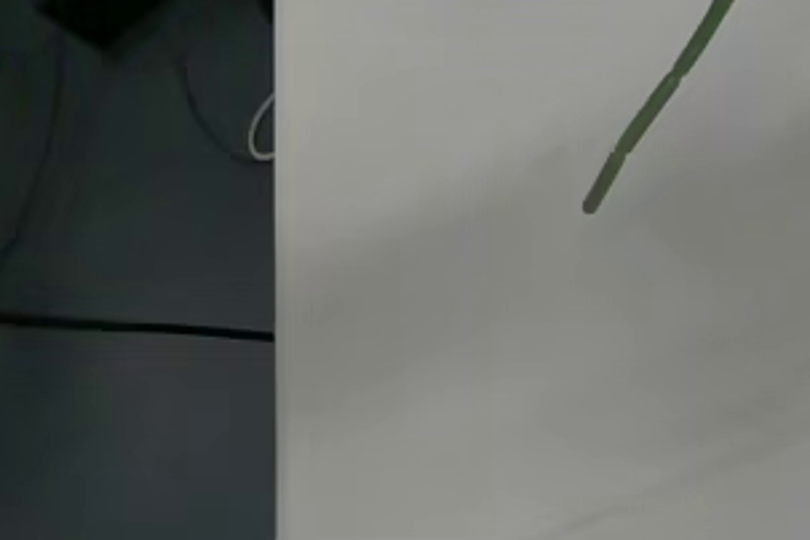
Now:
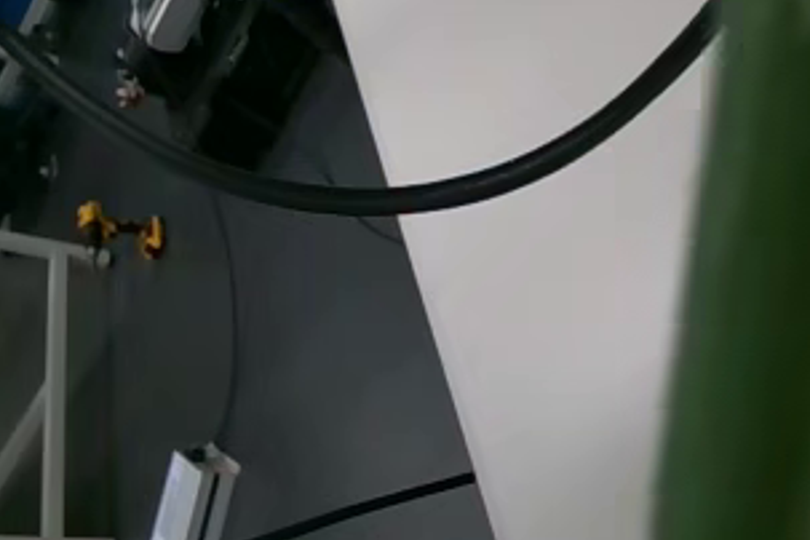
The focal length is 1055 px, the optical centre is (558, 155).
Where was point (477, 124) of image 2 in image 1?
[365, 66]
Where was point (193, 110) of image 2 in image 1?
out of view
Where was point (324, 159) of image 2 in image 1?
[184, 53]
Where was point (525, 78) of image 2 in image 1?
[415, 45]
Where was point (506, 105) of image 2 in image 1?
[393, 60]
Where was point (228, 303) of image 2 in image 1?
[38, 156]
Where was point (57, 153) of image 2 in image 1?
out of view
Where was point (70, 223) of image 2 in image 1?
out of view
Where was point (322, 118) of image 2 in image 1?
[194, 15]
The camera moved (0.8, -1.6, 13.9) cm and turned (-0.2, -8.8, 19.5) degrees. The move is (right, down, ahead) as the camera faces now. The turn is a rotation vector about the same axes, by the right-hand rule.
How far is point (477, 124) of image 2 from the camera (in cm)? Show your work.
Same point in image 1: (365, 66)
Lens distortion: small
Corrected for the turn = (365, 66) rotated by (0.2, 8.8, -19.5) degrees = (507, 105)
Parallax in x = 507 - 477 = 30 px
Pixels from centre = 507 - 558 = -51 px
Depth = (focal length · move right - pixels from centre · move ahead) / parallax = (1055 · 0.8 - (-51) · 13.9) / 30 = (844 - (-708.9)) / 30 = 1552.9 / 30 = 51.8 cm
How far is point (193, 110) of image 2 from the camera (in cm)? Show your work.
Same point in image 1: out of view, so can't triangulate
Depth by eye ≈ 254.7 cm
